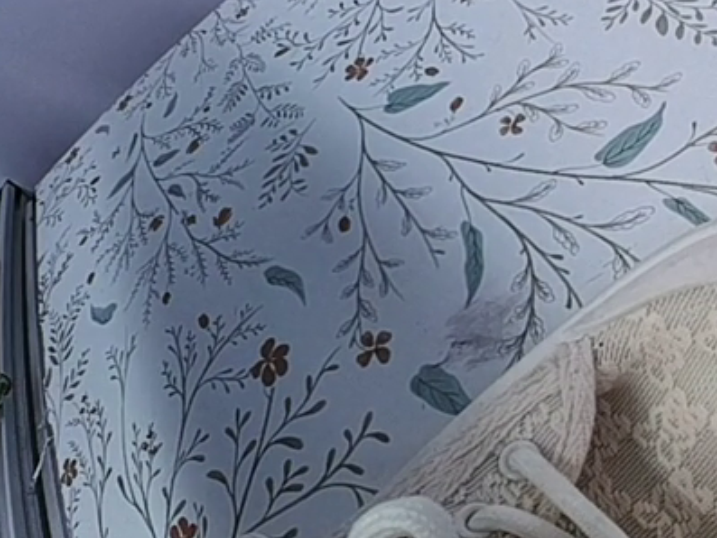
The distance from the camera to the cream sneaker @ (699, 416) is 11 cm.
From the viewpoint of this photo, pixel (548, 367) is 12 cm away.
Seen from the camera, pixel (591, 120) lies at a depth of 22 cm.
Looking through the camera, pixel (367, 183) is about 26 cm away.
